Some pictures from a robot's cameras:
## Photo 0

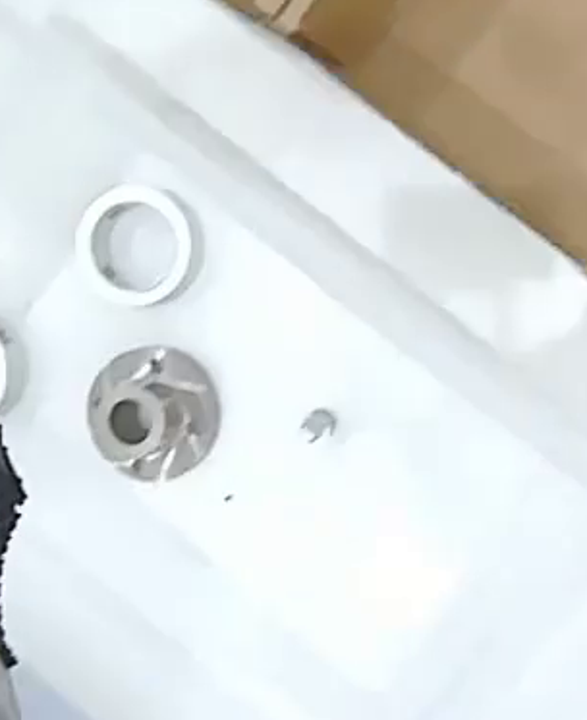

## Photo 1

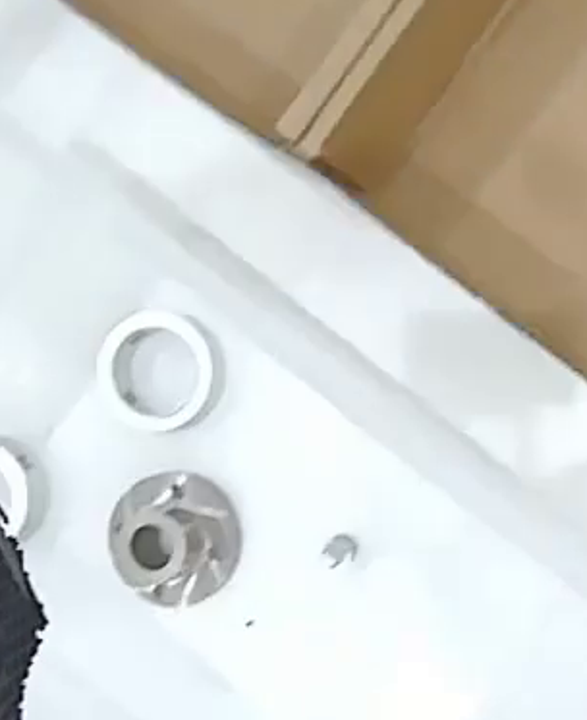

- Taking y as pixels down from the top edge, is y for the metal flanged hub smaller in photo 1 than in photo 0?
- no
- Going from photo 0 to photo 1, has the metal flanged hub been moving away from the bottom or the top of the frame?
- the top
